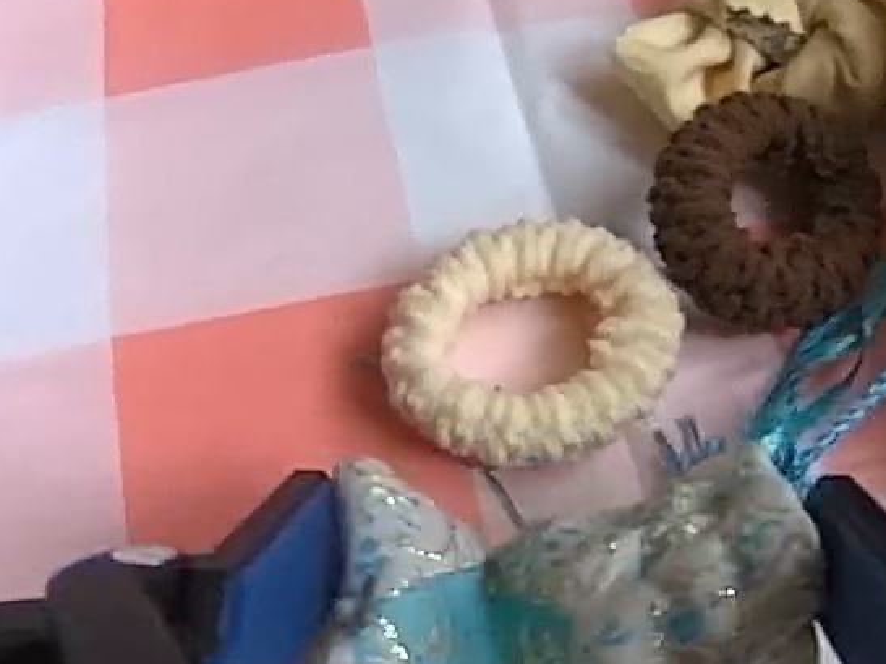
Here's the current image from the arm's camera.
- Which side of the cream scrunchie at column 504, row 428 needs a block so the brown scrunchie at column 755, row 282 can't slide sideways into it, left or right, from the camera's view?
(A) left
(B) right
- (B)
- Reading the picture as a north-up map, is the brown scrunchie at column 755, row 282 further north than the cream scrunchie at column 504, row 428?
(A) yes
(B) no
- (A)
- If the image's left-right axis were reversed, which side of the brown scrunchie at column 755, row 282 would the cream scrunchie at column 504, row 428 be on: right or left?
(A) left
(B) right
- (B)
